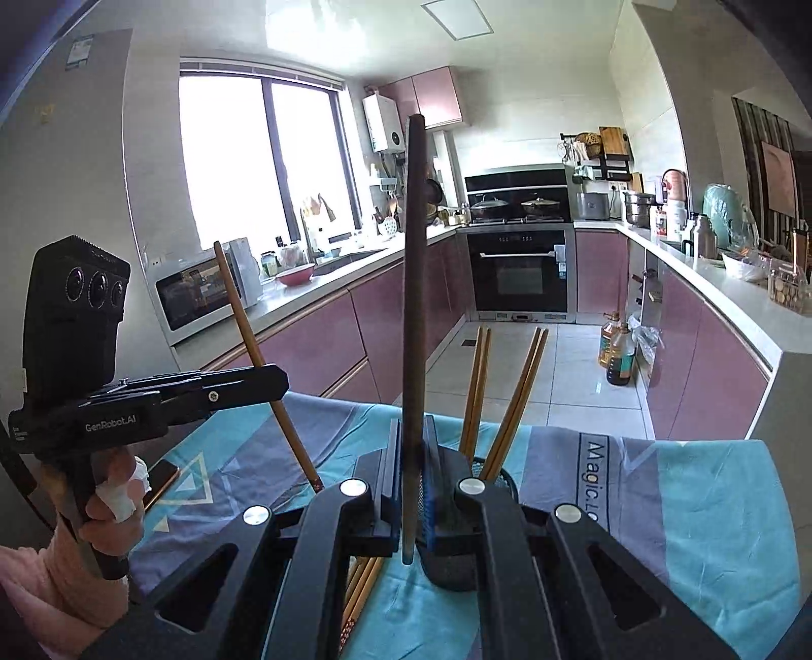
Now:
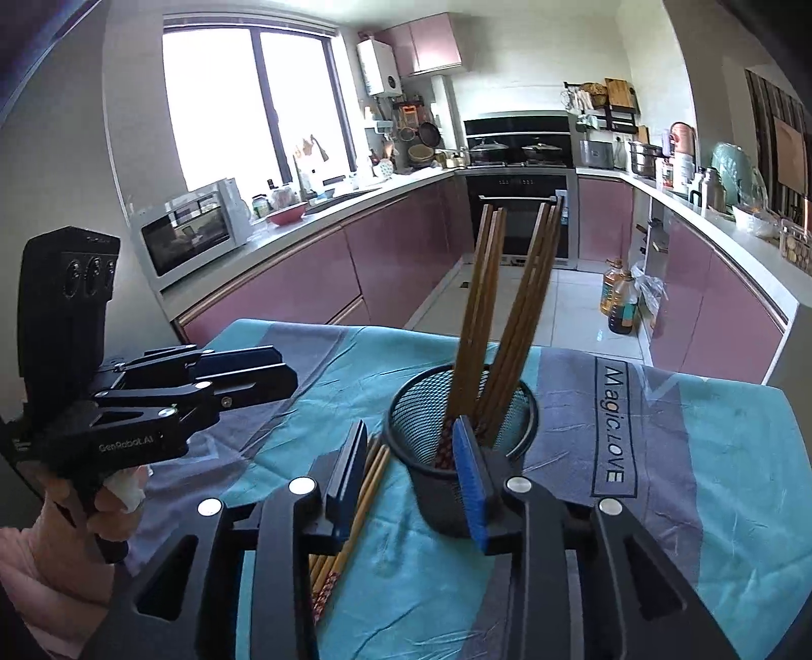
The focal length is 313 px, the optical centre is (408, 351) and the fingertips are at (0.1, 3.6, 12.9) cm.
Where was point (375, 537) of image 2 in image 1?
[386, 590]
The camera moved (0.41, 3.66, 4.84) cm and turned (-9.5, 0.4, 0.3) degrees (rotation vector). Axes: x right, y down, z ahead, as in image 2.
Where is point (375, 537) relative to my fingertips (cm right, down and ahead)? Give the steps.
Match in image 1: (386, 590)
Lens distortion: too large to triangulate
Depth by eye ~ 20.7 cm
Right of the camera ~ -2.5 cm
Down from the camera ~ 14.1 cm
From the fingertips = (right, down, depth) - fingertips = (-2.5, 14.1, 20.7) - (0.1, 3.6, 12.9) = (-2.6, 10.5, 7.8) cm
Between the fingers? no
